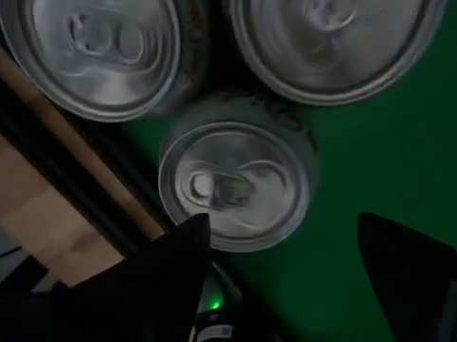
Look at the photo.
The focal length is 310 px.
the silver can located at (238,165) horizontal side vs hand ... Left
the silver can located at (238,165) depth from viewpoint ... 4 inches
